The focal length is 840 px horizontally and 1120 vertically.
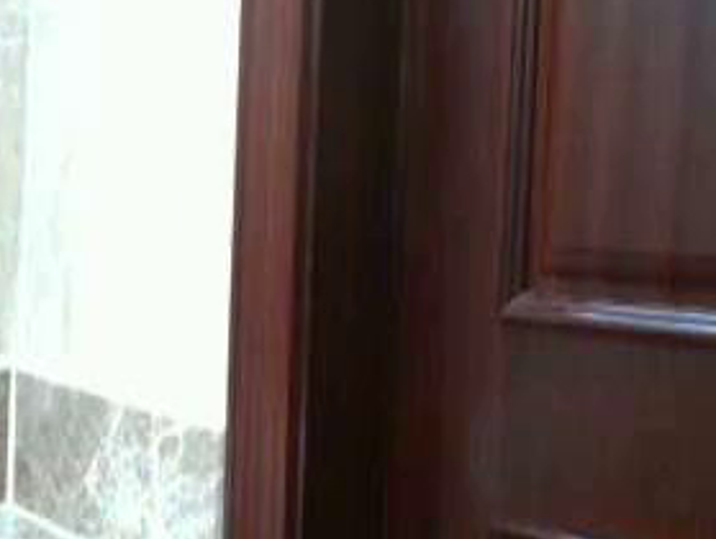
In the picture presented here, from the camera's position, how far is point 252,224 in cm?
71.7

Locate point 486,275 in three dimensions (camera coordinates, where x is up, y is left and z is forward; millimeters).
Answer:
(-3, -110, 697)

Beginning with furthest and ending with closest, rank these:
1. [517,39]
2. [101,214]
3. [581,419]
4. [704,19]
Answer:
[101,214] > [517,39] > [581,419] > [704,19]

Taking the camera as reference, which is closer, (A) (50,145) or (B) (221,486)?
(B) (221,486)

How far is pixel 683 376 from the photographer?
22.52 inches

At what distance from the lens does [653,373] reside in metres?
0.59

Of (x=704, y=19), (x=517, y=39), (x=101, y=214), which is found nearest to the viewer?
(x=704, y=19)

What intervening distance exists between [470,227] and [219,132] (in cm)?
24.1

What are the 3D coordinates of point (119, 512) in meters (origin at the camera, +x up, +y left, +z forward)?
(-0.174, 0.221, 0.845)

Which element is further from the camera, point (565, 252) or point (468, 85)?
point (468, 85)

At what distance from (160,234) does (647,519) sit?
500mm

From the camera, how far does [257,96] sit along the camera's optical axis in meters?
0.72

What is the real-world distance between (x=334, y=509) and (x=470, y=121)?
0.899 feet

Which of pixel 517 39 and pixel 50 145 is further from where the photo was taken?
pixel 50 145

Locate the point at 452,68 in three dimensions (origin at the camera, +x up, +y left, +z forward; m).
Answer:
(0.132, -0.085, 0.731)

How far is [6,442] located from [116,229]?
0.24 m

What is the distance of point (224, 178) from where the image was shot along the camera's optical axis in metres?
0.79

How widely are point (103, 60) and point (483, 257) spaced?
454 mm

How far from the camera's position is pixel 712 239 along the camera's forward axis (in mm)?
562

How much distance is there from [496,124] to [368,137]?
11.3 centimetres

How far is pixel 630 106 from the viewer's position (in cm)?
61.2

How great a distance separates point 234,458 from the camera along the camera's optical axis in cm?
72.4

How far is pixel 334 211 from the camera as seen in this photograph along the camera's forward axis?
0.72 meters
